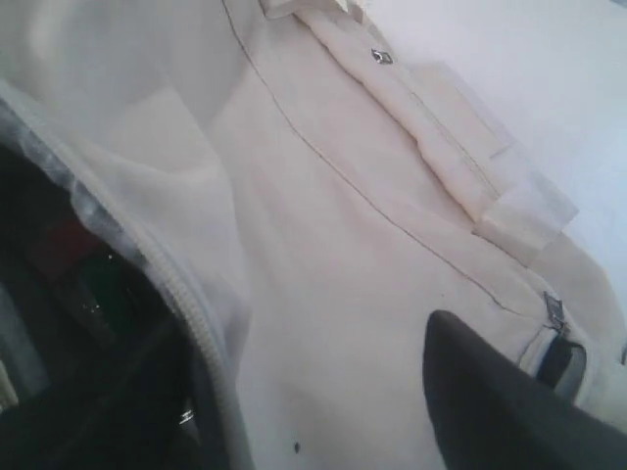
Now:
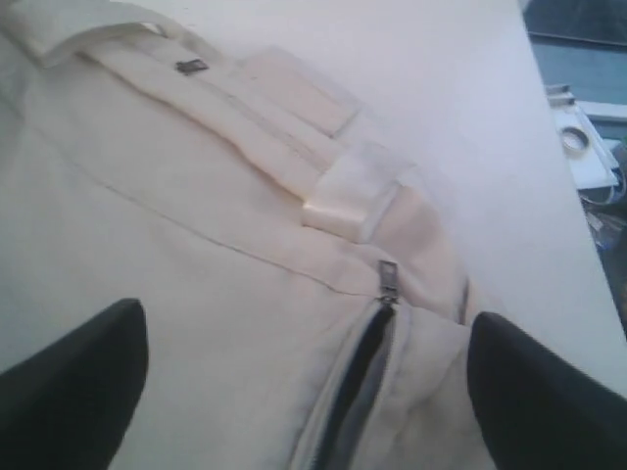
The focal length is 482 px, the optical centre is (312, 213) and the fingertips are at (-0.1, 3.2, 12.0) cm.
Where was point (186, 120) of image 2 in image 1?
[374, 103]
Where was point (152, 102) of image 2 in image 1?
[347, 77]
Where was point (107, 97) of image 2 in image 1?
[311, 59]
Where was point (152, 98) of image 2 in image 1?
[348, 73]
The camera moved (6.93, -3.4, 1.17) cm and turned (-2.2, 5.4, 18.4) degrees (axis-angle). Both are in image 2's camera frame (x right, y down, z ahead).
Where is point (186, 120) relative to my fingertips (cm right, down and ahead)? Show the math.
Same point in image 1: (374, 103)
Lens distortion: small
With the camera's turn undone = (374, 103) rotated by (2.2, -5.4, -18.4) degrees = (288, 77)
Disparity in x = 288 - 186 = 102 px
Pixels from centre = 288 - 312 = -24 px
Depth = (focal length * move right - pixels from centre * move ahead) / disparity = (482 * 6.93 - (-24) * 1.17) / 102 = (3340.26 - (-28.08)) / 102 = 3368.34 / 102 = 33.0 cm
Right of the camera = (x - centre x) * depth / focal length = (186 - 312) * 33.0 / 482 = -8.6 cm
Down from the camera = (y - centre y) * depth / focal length = (120 - 213) * 33.0 / 482 = -6.4 cm
Offset = (right, down, depth) - fingertips = (-8.6, -6.4, 33.0) - (-0.1, 3.2, 12.0) = (-8.5, -9.6, 21.0) cm
Between the fingers? no
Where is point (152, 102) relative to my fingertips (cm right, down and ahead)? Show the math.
Same point in image 1: (347, 77)
Lens distortion: small
With the camera's turn undone = (347, 77) rotated by (2.2, -5.4, -18.4) degrees = (254, 60)
Disparity in x = 254 - 152 = 102 px
Pixels from centre = 254 - 312 = -58 px
Depth = (focal length * move right - pixels from centre * move ahead) / disparity = (482 * 6.93 - (-58) * 1.17) / 102 = (3340.26 - (-67.86)) / 102 = 3408.12 / 102 = 33.4 cm
Right of the camera = (x - centre x) * depth / focal length = (152 - 312) * 33.4 / 482 = -11.1 cm
Down from the camera = (y - centre y) * depth / focal length = (102 - 213) * 33.4 / 482 = -7.7 cm
Offset = (right, down, depth) - fingertips = (-11.1, -7.7, 33.4) - (-0.1, 3.2, 12.0) = (-11.0, -10.9, 21.4) cm
Between the fingers? no
